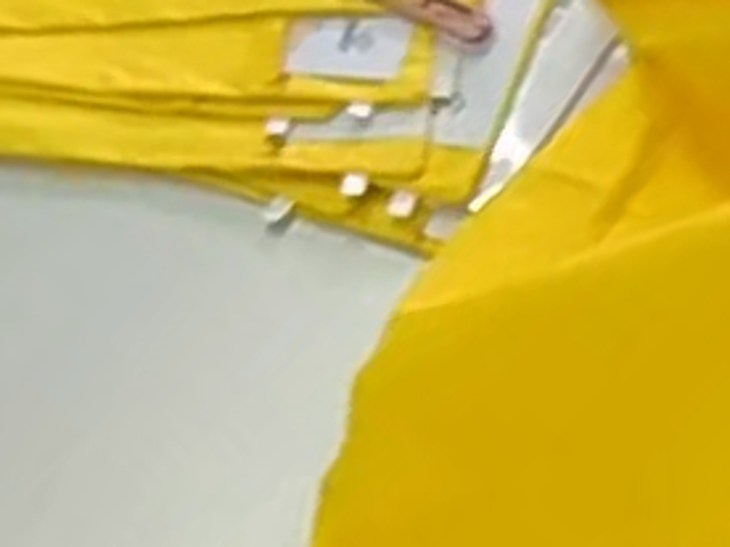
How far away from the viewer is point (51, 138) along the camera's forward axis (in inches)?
30.69

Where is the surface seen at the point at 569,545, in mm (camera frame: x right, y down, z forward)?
(64, 85, 496)

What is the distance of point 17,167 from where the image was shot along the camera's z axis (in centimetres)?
77.7

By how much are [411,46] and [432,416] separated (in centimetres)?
30.1

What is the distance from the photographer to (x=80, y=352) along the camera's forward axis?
73.3 cm

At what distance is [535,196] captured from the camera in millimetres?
580

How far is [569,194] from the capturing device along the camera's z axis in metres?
0.582

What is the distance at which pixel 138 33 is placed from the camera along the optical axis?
2.667 ft

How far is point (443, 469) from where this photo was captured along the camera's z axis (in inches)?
20.61

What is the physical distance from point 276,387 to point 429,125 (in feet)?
0.486

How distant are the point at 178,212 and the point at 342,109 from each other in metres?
0.093

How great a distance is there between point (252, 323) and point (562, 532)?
0.261 meters

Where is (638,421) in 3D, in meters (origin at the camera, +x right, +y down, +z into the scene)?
(0.086, 0.046, 0.495)

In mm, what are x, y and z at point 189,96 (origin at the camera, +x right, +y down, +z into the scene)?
(-86, -87, 785)

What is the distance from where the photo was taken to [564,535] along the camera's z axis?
0.497 meters

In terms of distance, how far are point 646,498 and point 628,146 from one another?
0.171m

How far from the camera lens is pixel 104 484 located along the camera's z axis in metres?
0.699

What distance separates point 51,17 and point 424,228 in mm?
239
